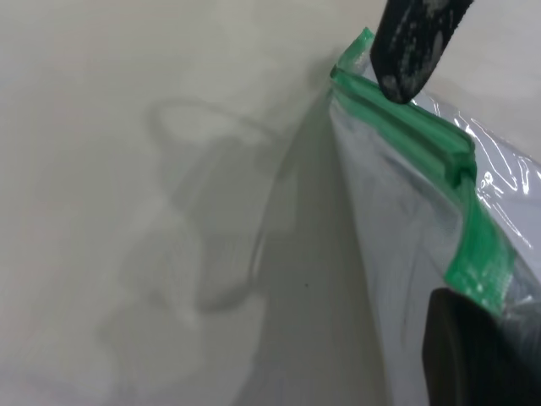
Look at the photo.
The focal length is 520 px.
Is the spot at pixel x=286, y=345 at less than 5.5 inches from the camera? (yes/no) no
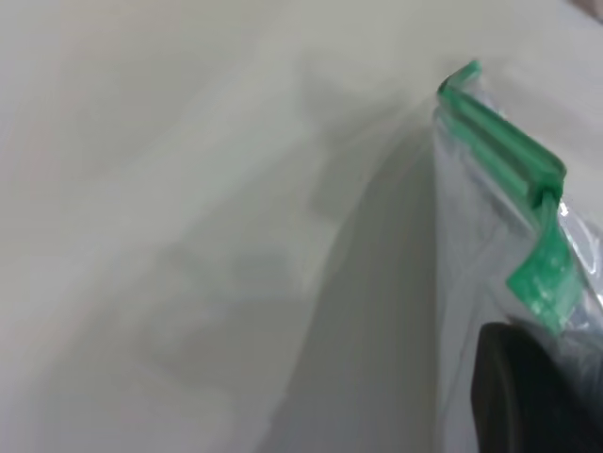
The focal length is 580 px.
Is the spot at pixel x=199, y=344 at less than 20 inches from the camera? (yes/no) yes
